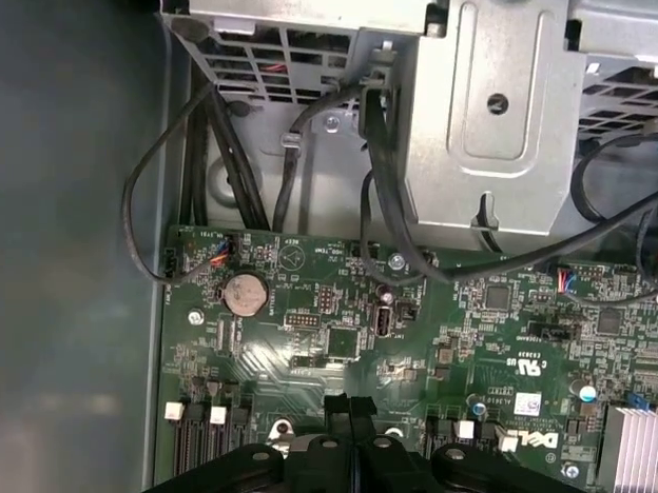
Depth order question: does the surface at (x=250, y=129) come after the metal drive cage near (x=496, y=113) going away from the camera? (Y/N)
=> Y
Distance of the surface at (x=58, y=330) from the lens? (Unit: cm)
=> About 12.4 centimeters
How far is the surface at (x=606, y=342) from me, looking through this camera? (Unit: cm)
=> About 21.1 centimeters
Which of the two, the surface at (x=81, y=286) or the surface at (x=124, y=169), is further from the camera?
=> The surface at (x=124, y=169)
